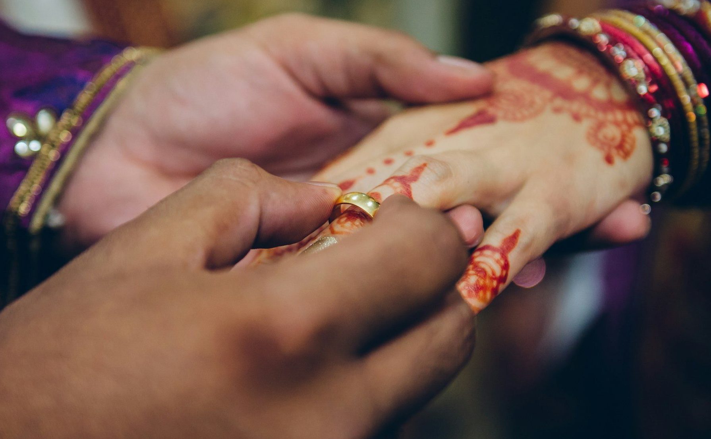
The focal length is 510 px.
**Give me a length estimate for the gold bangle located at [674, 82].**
60 mm

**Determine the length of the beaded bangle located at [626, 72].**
67 mm

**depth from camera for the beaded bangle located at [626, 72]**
165 mm

